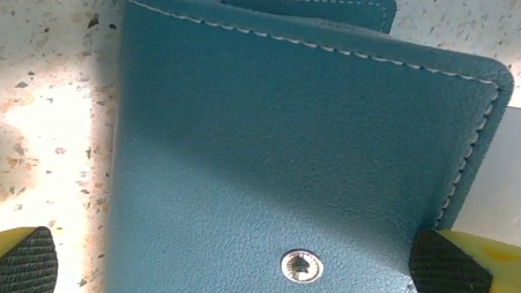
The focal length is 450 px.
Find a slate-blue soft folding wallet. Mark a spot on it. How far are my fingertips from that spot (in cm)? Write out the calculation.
Where the fingertips would meet: at (235, 252), depth ≈ 9.3 cm
Slate-blue soft folding wallet: at (265, 157), depth ≈ 9.1 cm
Ahead = object depth - fingertip depth = 9.1 - 9.3 = -0.2 cm
Right of the fingertips ≈ 0.6 cm
Down from the fingertips ≈ -2.0 cm
Total distance = sqrt(ahead^2 + right^2 + down^2) = sqrt((-0.2)^2 + 0.6^2 + (-2.0)^2) = 2.1 cm
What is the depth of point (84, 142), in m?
0.11
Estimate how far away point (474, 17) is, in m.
0.17
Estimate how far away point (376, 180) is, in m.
0.09
